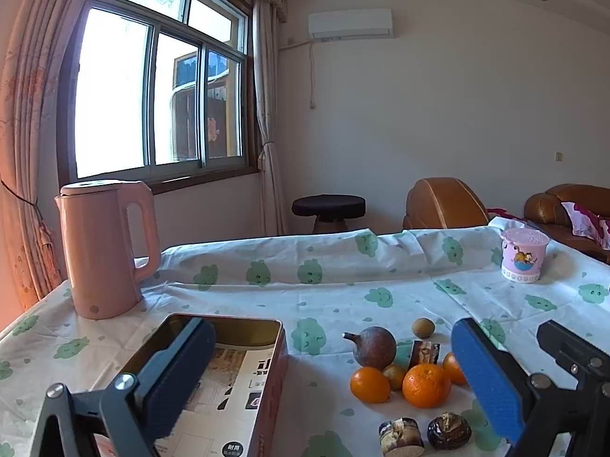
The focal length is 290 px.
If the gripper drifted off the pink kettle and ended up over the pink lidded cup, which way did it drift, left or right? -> right
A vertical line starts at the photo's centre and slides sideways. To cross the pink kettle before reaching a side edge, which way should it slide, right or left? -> left
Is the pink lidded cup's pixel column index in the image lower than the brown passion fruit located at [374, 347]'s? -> no
